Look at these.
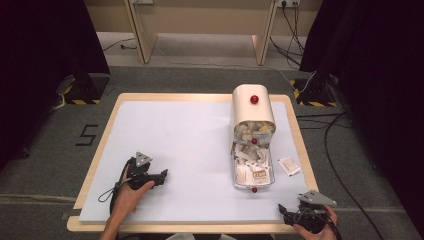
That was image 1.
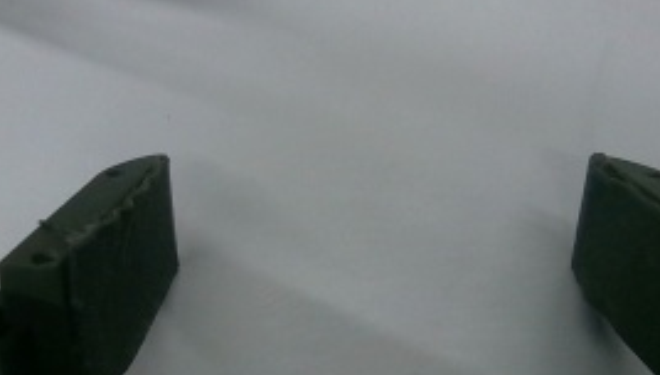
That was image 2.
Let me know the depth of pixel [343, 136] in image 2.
Estimated at 11.6 cm.
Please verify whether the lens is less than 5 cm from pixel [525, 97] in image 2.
no
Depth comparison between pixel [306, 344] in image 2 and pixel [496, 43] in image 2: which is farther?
I think pixel [496, 43] in image 2.
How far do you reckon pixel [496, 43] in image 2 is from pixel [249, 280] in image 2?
Around 7.9 cm, point to point.
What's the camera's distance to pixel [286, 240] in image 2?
Roughly 10.8 cm.
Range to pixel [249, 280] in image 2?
Its depth is about 10.5 cm.
